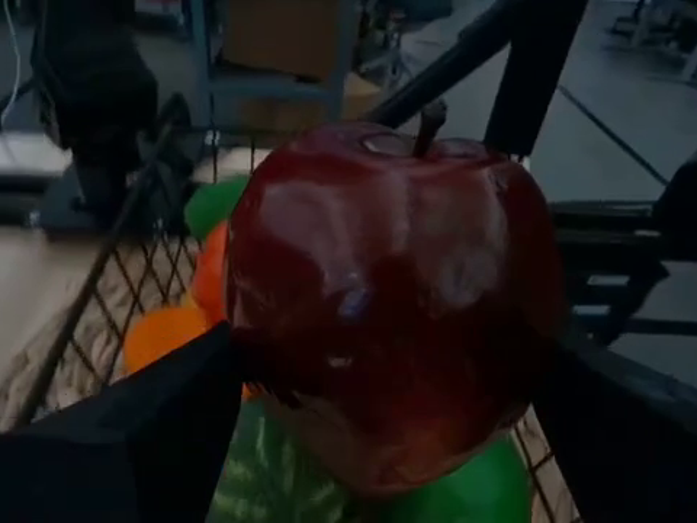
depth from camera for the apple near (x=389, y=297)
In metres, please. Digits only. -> 0.077
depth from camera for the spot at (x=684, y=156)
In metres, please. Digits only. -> 2.890
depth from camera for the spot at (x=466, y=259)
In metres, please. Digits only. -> 0.079
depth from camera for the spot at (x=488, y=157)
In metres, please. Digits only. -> 0.091
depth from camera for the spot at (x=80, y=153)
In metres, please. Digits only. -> 0.395
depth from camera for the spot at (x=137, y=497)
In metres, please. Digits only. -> 0.060
